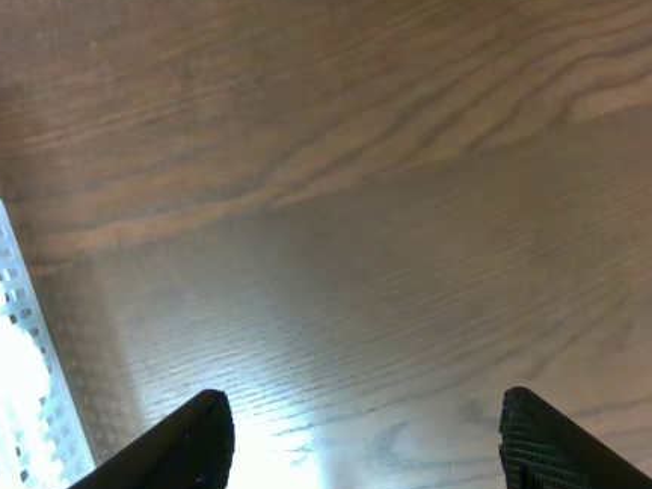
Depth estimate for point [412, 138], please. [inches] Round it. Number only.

14

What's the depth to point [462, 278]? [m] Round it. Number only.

0.36

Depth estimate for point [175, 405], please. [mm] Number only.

355

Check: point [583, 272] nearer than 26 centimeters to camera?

nope

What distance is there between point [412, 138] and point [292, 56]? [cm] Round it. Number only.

10

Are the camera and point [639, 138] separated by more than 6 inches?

yep

